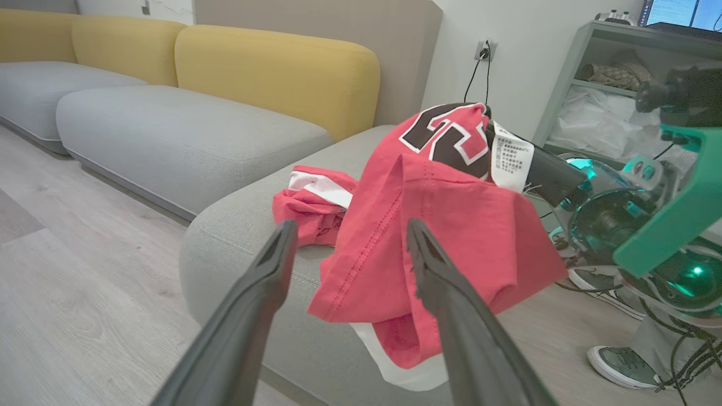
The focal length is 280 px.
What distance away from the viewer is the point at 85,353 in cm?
57.6

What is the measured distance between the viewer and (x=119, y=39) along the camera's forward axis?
5.479 feet

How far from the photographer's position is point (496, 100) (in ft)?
4.544

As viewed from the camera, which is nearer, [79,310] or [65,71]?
[79,310]

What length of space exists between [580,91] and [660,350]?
958 millimetres

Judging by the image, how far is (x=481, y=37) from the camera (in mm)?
1322

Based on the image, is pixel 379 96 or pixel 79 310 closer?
pixel 79 310

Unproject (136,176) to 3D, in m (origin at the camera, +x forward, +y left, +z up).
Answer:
(1.002, 0.824, 0.063)

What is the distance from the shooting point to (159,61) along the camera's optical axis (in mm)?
1569

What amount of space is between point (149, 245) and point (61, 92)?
958 millimetres

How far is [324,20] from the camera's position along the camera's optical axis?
138.9 centimetres

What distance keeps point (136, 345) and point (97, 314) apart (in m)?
0.159

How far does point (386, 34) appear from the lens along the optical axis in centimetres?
127.4

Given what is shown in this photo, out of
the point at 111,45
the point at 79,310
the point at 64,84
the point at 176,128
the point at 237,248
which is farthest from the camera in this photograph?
the point at 111,45

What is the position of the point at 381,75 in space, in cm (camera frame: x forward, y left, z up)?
(134.5, -10.7, 57.6)

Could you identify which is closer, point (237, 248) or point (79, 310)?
point (237, 248)

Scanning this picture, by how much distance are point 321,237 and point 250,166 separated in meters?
0.456

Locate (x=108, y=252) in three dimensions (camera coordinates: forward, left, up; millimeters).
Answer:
(838, 786, -186)

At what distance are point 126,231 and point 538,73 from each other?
5.984 ft

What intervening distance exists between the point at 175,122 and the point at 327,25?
2.934 ft

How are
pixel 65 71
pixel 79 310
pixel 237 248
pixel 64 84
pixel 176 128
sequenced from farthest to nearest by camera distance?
pixel 65 71, pixel 64 84, pixel 176 128, pixel 79 310, pixel 237 248

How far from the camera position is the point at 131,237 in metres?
0.913

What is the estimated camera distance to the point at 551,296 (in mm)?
943
